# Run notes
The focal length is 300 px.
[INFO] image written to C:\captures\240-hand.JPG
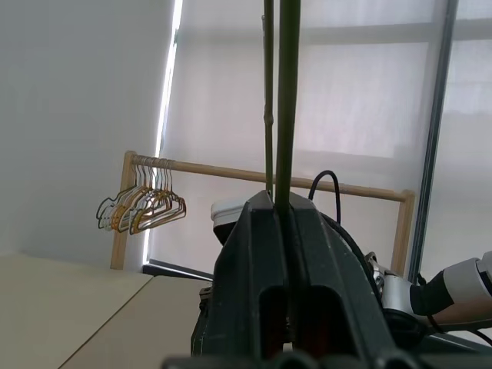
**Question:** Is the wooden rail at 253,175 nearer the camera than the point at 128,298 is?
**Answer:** no

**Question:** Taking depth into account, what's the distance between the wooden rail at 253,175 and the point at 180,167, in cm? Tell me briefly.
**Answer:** 21 centimeters

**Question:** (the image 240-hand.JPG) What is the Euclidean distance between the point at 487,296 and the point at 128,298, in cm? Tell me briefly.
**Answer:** roughly 62 centimeters

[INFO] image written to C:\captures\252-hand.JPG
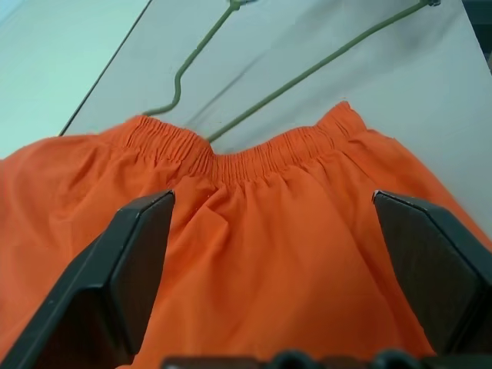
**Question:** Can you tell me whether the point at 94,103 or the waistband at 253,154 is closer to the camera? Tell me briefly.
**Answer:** The waistband at 253,154 is closer.

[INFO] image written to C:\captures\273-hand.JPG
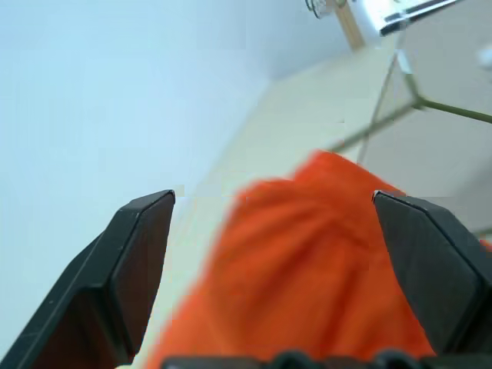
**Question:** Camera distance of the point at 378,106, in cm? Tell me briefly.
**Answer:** Close to 49 centimeters.

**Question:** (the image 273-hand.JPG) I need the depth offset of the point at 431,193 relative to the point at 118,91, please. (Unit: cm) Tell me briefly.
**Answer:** Roughly -28 centimeters.

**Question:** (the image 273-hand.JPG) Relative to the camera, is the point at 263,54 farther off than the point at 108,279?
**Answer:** yes

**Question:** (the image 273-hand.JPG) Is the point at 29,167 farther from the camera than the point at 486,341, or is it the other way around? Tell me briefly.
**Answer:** The point at 29,167 lies farther out.

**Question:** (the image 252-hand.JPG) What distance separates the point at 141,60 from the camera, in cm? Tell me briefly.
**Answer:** I'd say 35 centimeters.

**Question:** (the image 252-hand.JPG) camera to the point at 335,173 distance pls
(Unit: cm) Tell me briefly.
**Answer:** The depth is 17 centimeters.

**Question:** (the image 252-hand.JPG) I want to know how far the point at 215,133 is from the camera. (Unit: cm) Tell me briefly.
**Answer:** It's roughly 24 centimeters from the lens.

